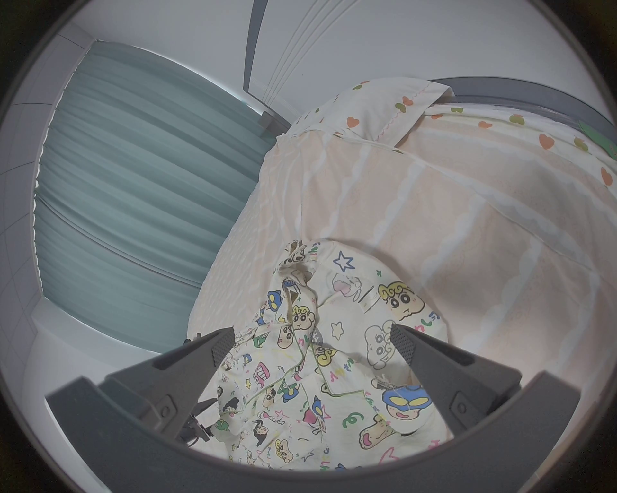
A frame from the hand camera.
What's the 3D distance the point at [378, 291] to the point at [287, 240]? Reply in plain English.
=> Estimated: 23.3cm.
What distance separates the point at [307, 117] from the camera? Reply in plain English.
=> The depth is 48.1cm.
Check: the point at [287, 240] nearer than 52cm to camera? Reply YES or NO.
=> YES.
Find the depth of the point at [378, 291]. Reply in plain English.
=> That's 16.9cm.
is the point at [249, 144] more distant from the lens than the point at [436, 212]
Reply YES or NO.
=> YES.
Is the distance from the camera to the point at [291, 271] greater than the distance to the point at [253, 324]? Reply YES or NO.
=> NO.
